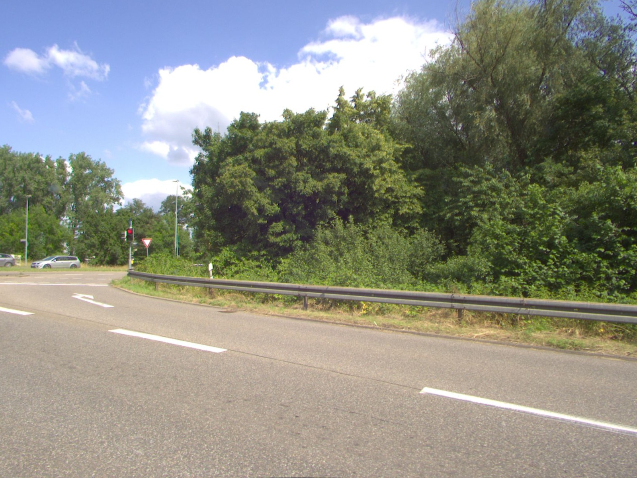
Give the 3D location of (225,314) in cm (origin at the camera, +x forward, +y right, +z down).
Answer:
(1024, -250, 193)

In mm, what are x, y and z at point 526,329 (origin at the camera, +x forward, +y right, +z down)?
(8314, 4298, 1799)

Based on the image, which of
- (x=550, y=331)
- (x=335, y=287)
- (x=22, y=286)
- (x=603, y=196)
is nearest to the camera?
(x=550, y=331)

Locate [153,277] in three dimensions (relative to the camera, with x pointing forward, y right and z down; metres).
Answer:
(15.68, -6.80, 1.50)

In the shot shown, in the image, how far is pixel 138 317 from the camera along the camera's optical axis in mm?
9062

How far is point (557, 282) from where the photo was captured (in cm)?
1033

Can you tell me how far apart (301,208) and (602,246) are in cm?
1429

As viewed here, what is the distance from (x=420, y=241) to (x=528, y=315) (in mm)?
12202

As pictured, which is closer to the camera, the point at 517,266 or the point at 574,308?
the point at 574,308

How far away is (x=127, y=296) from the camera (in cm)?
1369

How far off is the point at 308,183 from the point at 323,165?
176cm

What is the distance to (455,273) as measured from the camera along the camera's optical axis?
13.0m

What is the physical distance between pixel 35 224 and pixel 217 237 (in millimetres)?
67964

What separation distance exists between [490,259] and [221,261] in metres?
14.4

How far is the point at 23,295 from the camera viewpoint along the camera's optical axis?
12310 mm

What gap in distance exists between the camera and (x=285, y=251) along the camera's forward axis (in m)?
23.4

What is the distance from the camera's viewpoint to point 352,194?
25.1m

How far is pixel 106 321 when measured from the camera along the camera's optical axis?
26.9 feet

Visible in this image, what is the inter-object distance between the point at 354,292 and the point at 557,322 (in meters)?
4.26

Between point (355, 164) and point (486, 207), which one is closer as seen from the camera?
point (486, 207)

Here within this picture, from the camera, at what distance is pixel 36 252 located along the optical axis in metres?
73.8

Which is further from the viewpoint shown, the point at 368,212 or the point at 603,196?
the point at 368,212

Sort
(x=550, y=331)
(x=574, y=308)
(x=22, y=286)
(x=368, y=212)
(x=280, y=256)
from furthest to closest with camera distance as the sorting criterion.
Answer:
(x=368, y=212), (x=280, y=256), (x=22, y=286), (x=550, y=331), (x=574, y=308)
